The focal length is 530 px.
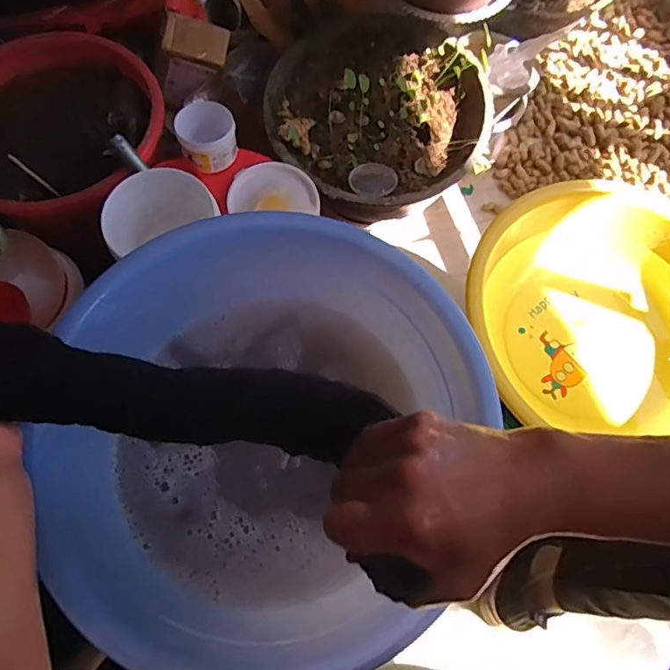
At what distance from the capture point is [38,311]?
69.9cm

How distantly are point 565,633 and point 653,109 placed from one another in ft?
3.21

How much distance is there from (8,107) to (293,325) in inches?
21.35

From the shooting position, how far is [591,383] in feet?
2.14

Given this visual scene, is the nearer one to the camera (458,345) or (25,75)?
(458,345)

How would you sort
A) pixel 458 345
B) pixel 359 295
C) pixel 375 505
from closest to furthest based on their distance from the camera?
pixel 375 505 → pixel 458 345 → pixel 359 295

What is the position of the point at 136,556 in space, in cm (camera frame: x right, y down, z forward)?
(-18.8, 20.9, 51.4)

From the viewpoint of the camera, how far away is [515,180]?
1.00 meters

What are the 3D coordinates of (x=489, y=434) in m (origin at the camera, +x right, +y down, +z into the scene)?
(0.084, 0.054, 0.291)

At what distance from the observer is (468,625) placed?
30.74 inches

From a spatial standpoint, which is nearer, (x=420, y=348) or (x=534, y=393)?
(x=420, y=348)

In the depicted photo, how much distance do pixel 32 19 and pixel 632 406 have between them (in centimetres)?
104.9

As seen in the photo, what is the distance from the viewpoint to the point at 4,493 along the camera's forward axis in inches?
11.54

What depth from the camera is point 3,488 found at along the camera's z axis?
295 mm

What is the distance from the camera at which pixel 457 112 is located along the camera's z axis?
84.0 centimetres

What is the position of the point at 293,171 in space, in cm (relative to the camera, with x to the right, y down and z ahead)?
(-5.9, -23.2, 74.4)

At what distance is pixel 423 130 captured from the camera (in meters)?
0.83

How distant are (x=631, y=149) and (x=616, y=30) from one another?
0.32 meters

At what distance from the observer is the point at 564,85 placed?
1080 mm

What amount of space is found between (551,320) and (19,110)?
0.79 meters

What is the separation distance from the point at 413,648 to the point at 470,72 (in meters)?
0.86

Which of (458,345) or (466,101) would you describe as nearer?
(458,345)

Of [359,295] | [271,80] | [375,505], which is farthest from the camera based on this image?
[271,80]
